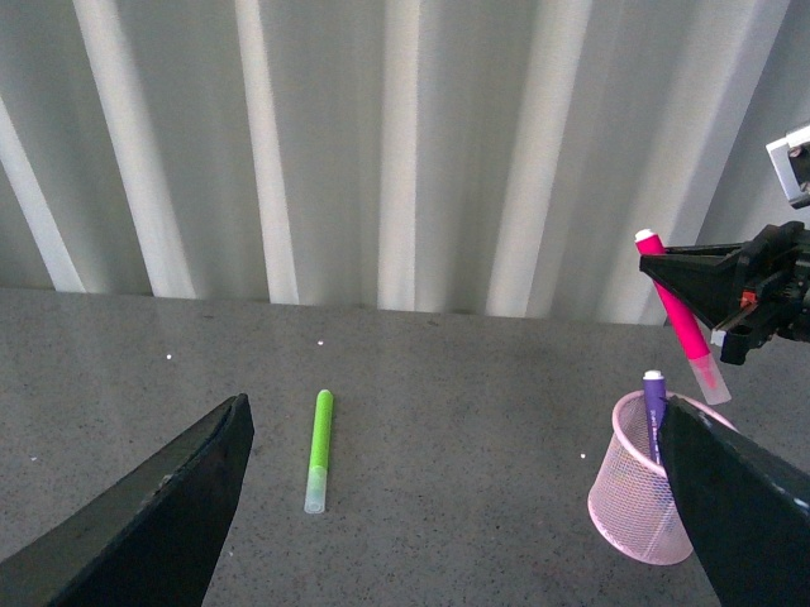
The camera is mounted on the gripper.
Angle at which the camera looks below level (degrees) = 30
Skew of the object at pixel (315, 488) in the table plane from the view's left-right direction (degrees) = 86
